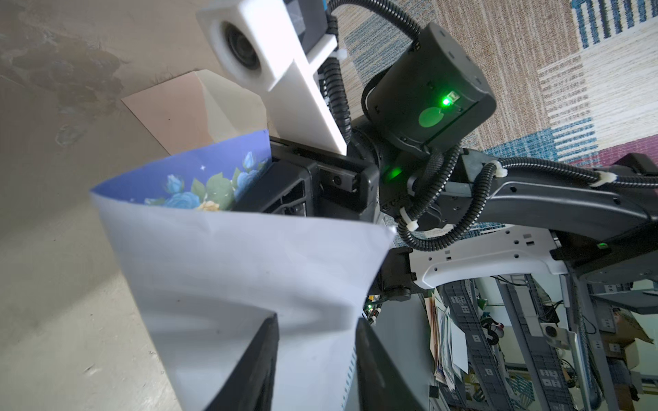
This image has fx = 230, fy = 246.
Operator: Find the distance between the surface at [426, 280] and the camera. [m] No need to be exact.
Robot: It's 0.40 m away.
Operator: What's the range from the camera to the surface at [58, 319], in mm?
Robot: Close to 178 mm.
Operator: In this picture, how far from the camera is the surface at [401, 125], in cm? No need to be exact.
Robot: The surface at [401, 125] sits about 17 cm away.
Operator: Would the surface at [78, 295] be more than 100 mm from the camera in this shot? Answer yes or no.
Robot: Yes
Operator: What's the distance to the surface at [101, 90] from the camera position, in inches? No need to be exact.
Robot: I'd estimate 9 in.
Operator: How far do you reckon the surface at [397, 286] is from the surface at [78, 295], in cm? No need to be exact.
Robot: The distance is about 43 cm.
